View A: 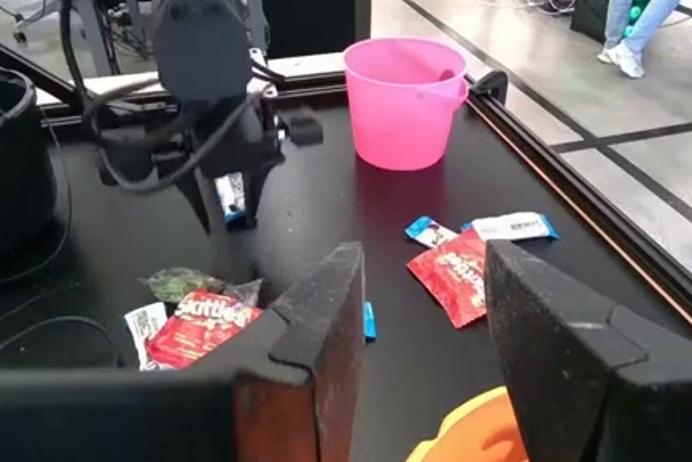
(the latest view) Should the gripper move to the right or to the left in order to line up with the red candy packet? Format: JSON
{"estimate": "left"}
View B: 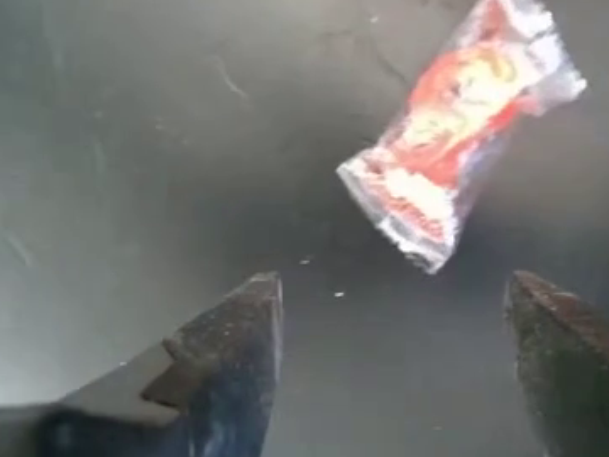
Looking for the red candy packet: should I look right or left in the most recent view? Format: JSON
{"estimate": "right"}
